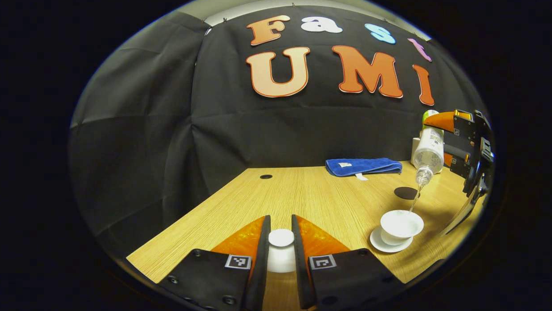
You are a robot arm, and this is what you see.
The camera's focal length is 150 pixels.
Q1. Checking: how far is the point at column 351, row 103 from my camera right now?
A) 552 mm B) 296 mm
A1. A

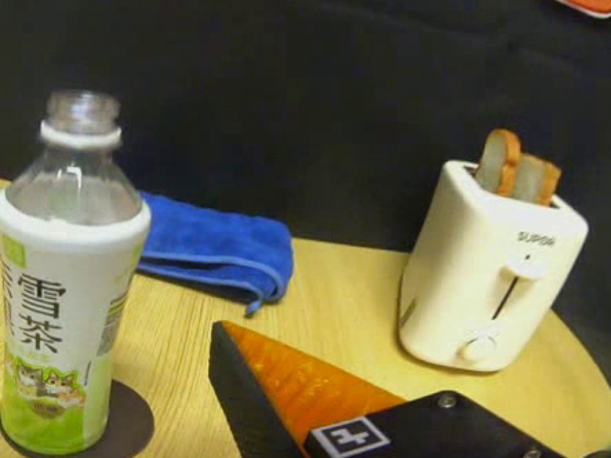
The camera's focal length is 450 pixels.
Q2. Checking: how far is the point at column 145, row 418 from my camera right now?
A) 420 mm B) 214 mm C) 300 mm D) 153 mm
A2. B

